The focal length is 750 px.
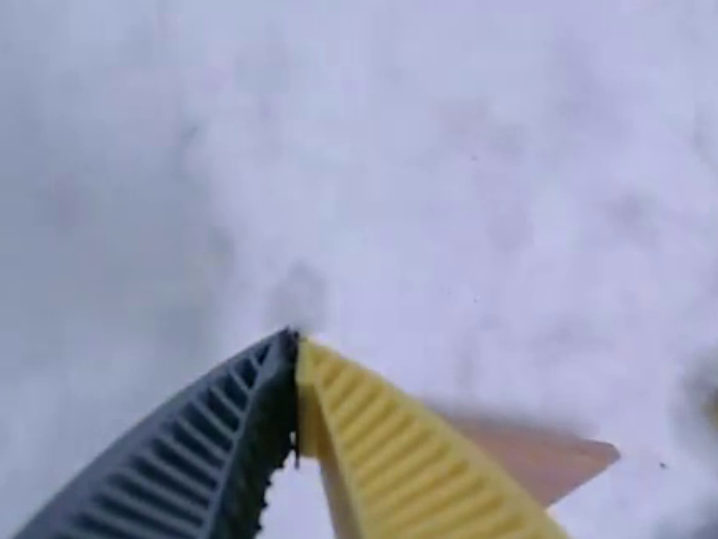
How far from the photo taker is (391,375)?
0.153m

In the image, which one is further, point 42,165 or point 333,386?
point 42,165

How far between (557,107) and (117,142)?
3.36 inches

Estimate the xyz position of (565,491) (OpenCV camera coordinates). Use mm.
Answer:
(40, 43, 149)

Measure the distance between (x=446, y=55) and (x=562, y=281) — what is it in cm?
5.0

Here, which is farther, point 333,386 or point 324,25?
point 324,25

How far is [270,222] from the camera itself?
14.7 centimetres

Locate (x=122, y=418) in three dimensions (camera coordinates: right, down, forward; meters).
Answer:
(-0.048, 0.030, 0.154)

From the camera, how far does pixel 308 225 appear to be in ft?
0.483

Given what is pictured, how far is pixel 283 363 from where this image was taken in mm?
119

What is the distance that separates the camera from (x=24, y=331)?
0.494 feet

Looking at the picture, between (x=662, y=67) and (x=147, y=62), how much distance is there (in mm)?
98

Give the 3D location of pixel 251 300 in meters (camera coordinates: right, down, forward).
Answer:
(-0.021, 0.006, 0.150)

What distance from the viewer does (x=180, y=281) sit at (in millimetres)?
149

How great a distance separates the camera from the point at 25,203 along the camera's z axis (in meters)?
0.146

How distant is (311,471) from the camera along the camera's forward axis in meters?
0.156

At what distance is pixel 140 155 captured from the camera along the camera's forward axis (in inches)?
5.70

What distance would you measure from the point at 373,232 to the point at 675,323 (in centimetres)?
6.2

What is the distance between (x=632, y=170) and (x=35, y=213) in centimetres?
11.7

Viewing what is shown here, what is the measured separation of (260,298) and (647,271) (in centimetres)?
7.6

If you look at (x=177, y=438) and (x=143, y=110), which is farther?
(x=143, y=110)
